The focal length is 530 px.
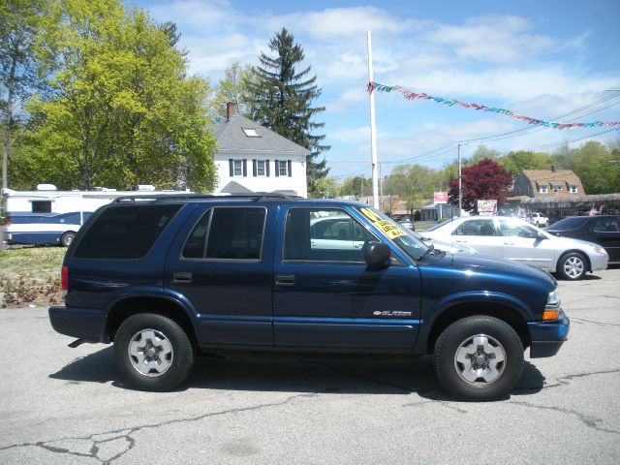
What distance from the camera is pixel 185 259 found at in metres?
4.99

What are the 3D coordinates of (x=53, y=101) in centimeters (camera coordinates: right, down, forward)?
(-1563, -801, 3238)

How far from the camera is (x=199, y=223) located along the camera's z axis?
509 cm

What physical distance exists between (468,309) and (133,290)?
3.10 m

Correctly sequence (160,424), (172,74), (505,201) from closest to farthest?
(160,424)
(172,74)
(505,201)

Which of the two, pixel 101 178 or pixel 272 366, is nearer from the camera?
pixel 272 366

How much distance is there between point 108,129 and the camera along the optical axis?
33.9 meters

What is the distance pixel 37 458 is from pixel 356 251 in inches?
115

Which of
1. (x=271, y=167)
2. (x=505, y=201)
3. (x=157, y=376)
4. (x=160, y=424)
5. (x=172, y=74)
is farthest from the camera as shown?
(x=505, y=201)

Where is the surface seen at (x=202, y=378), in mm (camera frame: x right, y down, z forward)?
(-1120, 1525, 5551)

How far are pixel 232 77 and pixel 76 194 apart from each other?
146 feet

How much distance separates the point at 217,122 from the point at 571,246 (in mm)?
46670

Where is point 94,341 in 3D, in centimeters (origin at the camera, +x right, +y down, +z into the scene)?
(-211, 107, 519)

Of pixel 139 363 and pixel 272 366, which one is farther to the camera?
pixel 272 366

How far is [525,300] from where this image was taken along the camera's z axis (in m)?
4.62

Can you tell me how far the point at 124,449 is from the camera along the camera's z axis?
3.85 meters

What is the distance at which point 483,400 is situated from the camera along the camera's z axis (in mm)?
4691

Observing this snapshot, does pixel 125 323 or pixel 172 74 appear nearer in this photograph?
pixel 125 323

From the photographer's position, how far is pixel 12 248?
82.5ft

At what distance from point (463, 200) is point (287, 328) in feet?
204

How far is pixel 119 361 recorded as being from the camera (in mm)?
5098

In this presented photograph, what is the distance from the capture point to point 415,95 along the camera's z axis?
16.8 m

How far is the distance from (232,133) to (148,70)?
14.0 metres
